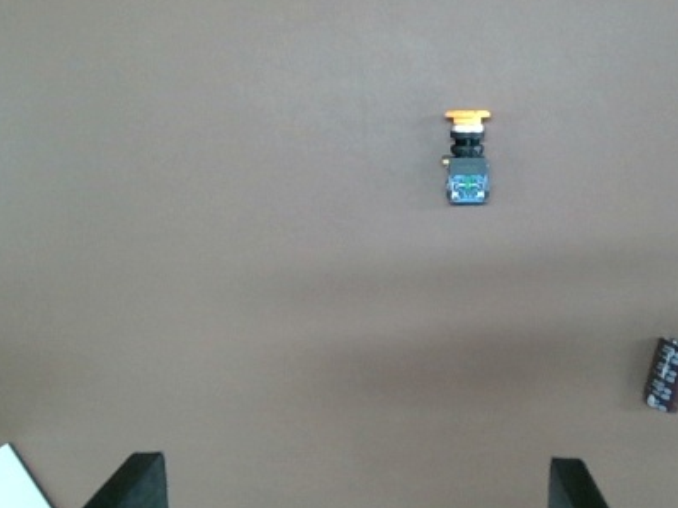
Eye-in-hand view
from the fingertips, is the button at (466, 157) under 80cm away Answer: Yes
